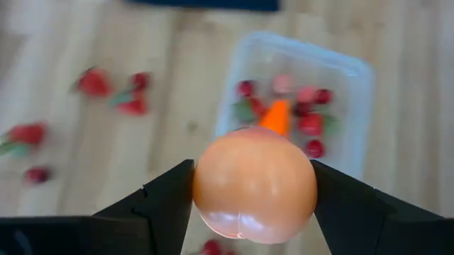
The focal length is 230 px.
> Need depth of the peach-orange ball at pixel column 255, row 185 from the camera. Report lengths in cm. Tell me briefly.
About 8.5 cm from the camera.
